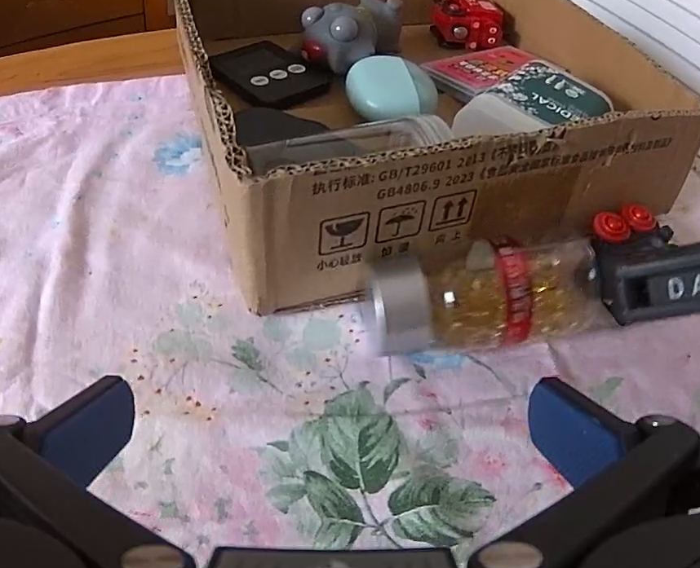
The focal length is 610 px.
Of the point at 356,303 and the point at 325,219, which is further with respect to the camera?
the point at 356,303

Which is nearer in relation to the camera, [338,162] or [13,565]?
[13,565]

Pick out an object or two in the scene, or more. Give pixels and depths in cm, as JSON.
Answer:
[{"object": "block", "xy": [629, 234], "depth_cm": 27.7}, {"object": "bottle", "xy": [482, 295], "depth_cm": 22.7}, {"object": "flowered cloth", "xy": [62, 262], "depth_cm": 26.7}]

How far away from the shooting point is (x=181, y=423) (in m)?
0.221

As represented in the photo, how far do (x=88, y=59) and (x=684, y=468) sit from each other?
1.457ft

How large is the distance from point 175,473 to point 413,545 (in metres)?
0.089

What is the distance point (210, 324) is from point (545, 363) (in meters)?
0.146

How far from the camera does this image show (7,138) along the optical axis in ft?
1.071

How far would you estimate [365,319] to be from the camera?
0.255 meters

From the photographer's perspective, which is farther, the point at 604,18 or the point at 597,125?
the point at 604,18

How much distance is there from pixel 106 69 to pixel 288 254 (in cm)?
26.0

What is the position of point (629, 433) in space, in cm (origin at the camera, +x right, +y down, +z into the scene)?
(4.9, 2.7, 9.7)

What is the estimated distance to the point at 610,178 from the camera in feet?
0.891

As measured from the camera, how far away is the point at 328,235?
23.0cm

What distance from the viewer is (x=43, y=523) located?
67 mm

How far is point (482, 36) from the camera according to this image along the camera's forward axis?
0.404 meters

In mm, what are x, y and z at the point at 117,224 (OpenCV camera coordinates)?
(-116, -29, 288)

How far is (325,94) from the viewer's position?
0.350m
